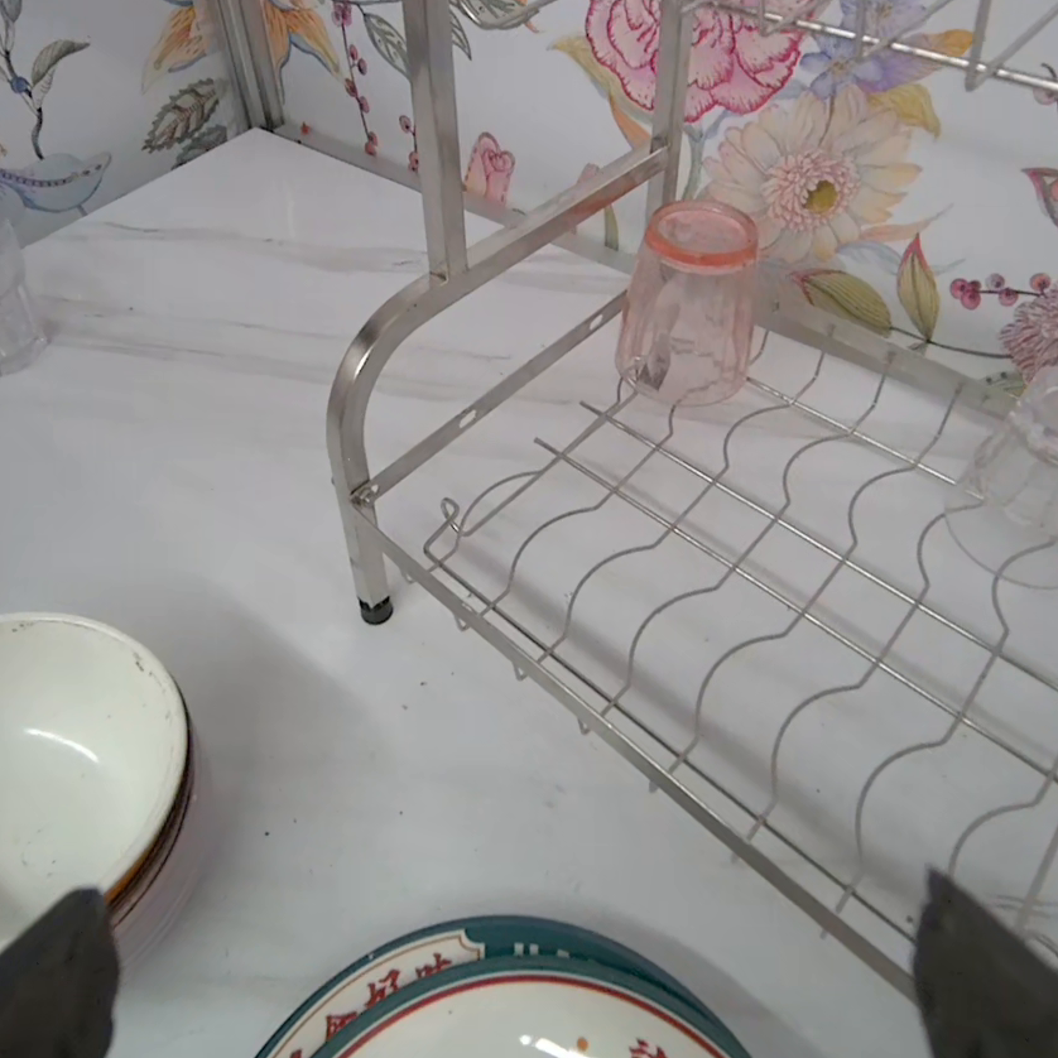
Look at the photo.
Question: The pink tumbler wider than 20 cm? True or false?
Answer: False.

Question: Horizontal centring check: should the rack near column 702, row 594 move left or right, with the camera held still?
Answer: Left.

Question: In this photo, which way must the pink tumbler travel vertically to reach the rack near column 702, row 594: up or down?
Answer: Down.

